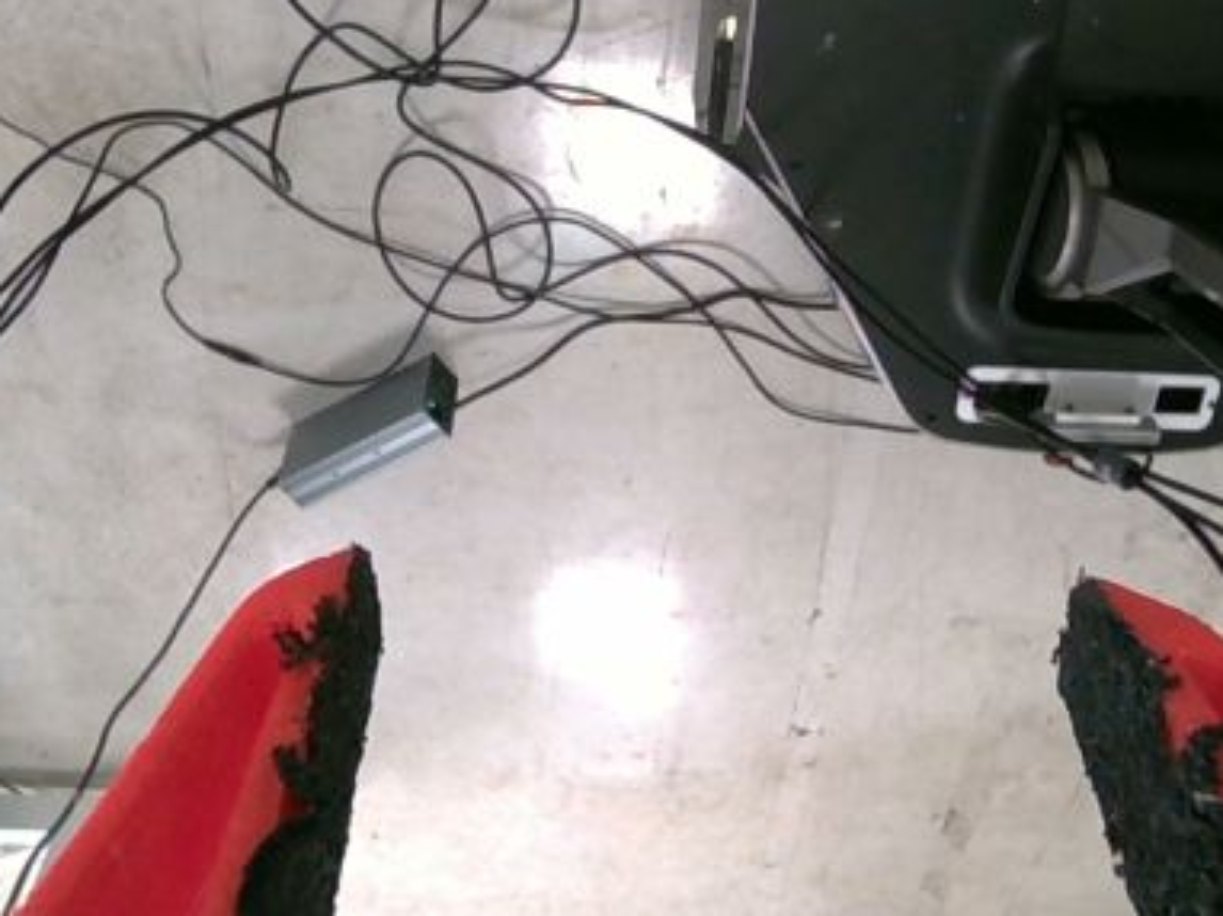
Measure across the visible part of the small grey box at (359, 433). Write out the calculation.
Real size ≈ 21.7 cm
Opposite edges: (281, 473), (456, 386)
Size in pixels = √((456 − 281)² + (473 − 386)²) = 195 px
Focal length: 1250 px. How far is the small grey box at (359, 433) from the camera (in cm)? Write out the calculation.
Distance from the camera = focal length × real size / size in pixels = 1250 × 21.7 / 195 = 139.1 cm
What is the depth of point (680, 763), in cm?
184.3
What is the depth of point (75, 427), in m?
1.45
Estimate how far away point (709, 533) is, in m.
1.56
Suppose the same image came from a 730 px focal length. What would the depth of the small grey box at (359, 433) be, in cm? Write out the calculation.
Distance from the camera = focal length × real size / size in pixels = 730 × 21.7 / 195 = 81.2 cm
